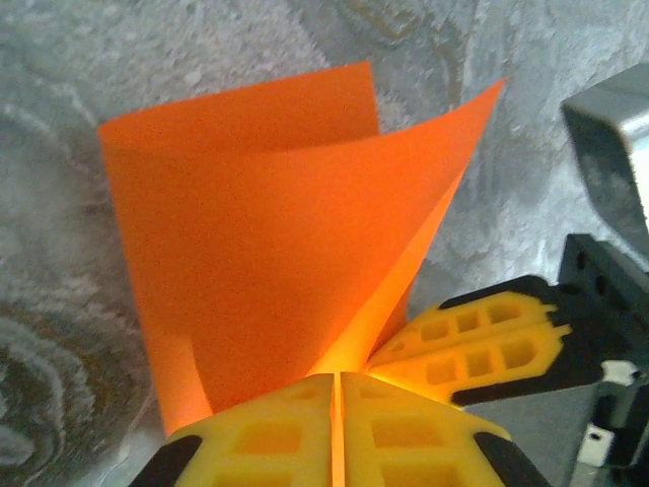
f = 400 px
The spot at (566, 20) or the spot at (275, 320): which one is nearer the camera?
the spot at (275, 320)
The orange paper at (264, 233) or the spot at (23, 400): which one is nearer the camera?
the spot at (23, 400)
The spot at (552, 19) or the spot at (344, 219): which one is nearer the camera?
the spot at (344, 219)
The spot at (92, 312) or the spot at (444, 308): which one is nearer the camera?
the spot at (92, 312)
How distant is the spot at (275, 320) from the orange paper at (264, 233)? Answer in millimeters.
approximately 25 mm
